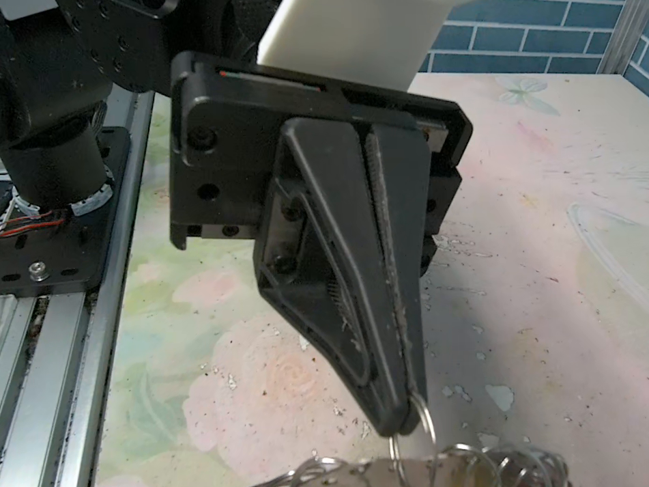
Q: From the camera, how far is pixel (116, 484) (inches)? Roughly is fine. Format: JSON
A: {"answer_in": 11}
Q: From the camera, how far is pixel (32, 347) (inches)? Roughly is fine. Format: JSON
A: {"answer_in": 13}
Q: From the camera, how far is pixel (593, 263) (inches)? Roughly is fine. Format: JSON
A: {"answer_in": 16}
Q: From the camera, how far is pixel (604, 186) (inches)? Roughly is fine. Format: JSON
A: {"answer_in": 19}
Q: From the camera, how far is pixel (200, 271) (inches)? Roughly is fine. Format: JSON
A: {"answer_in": 15}
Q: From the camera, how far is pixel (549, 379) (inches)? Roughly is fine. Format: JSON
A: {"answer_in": 12}
